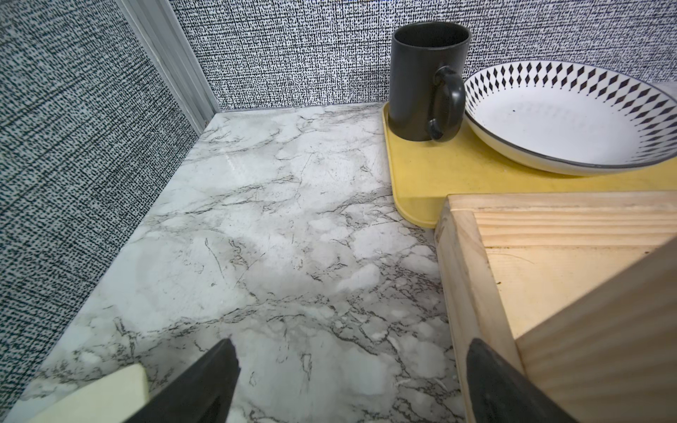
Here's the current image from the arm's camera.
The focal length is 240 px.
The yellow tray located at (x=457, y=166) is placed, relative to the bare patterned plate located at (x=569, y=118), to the left in this shot.
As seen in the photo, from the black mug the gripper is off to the left.
